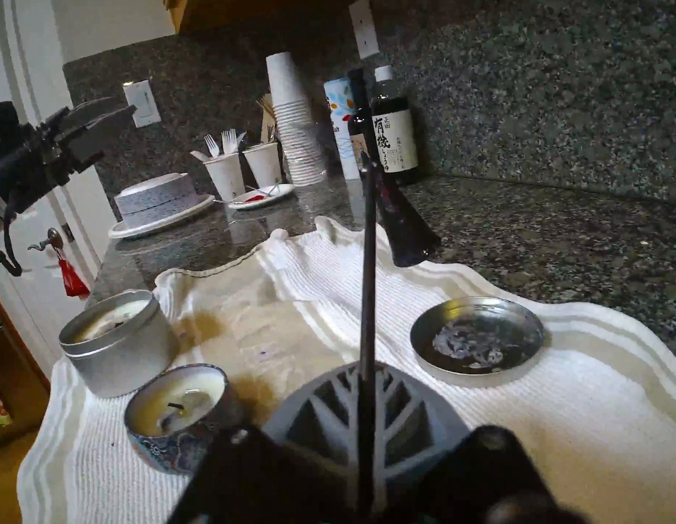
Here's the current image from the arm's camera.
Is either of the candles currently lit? No, neither appears lit.
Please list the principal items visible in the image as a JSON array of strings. ["candles", "round metal lid", "striped towel", "stack of cups", "cups holding utensils", "bottles", "stack of plates or bowls", "door", "wall plates", "robotic gripper"]
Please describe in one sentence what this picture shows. The picture shows a kitchen counter seen from a robot's gripper camera, with two candles and a round metal lid on a striped towel, and cups, utensils and bottles near a dark speckled backsplash.
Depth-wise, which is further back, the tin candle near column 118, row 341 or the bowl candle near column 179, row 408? the tin candle
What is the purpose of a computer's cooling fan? A cooling fan moves air through the computer to carry heat away from its components.
